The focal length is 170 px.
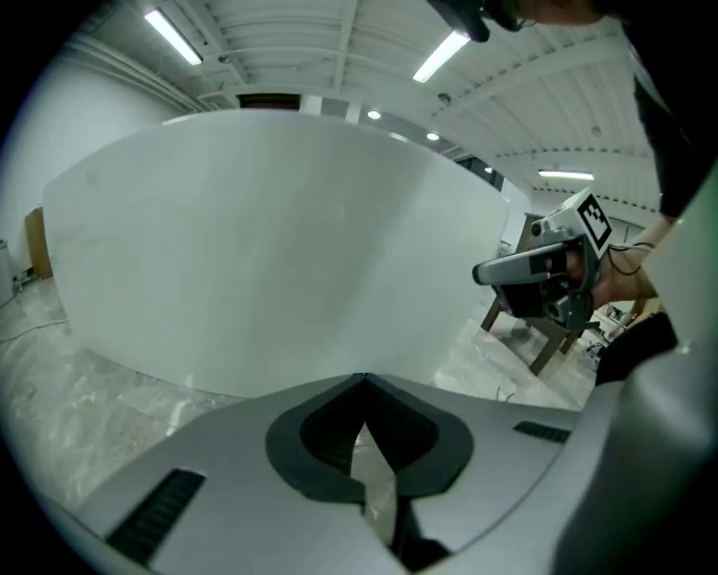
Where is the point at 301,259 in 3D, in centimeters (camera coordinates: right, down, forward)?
(-11.0, -5.1, 29.3)

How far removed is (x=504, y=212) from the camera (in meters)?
0.35

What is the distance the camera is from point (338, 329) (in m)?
0.35

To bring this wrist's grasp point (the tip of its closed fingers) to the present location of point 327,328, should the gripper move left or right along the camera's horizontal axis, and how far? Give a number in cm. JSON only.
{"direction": "left", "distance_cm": 8.1}

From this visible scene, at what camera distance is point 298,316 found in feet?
1.06

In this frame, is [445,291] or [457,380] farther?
[457,380]

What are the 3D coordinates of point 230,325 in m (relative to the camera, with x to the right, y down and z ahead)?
(-0.279, 0.078, 0.303)

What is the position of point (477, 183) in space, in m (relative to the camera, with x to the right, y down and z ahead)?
(0.273, -0.249, 0.318)

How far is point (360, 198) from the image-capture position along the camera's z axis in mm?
284

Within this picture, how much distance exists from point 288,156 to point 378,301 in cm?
32.1

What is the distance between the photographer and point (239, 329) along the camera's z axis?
31.0cm

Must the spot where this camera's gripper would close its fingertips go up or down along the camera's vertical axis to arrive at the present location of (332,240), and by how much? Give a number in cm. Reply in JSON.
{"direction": "up", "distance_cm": 13.9}

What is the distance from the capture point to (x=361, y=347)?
0.38 metres

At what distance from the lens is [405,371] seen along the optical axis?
445 millimetres

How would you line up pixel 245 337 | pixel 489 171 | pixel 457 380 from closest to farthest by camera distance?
pixel 245 337 → pixel 457 380 → pixel 489 171

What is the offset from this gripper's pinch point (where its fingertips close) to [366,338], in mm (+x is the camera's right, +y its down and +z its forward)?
(1, 60, 262)

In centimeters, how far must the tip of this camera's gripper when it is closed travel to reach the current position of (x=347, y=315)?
23.7

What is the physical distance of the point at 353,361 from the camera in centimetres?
39.0

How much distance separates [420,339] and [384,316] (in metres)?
0.13

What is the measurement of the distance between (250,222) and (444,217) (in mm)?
382

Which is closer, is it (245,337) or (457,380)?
(245,337)

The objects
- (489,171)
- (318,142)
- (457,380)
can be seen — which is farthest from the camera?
(489,171)

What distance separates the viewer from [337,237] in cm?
29.7

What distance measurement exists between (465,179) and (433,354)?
1.508ft

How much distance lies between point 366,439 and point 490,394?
1.625ft

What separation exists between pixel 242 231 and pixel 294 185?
12.3 centimetres

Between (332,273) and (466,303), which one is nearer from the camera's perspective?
(332,273)
